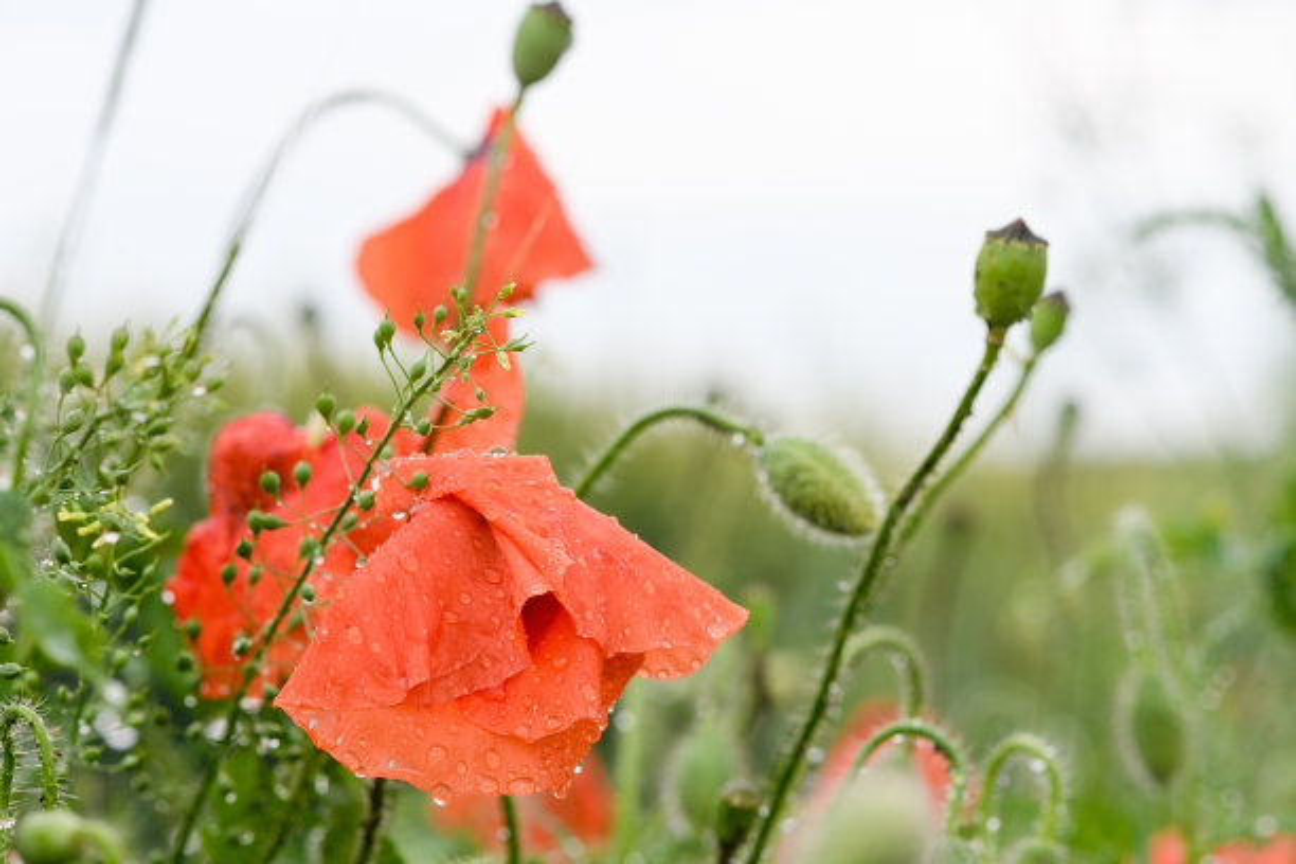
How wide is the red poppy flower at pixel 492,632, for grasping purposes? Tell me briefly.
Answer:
roughly 6.2 cm
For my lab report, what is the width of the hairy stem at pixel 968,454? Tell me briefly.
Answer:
Looks like 0.2 cm.
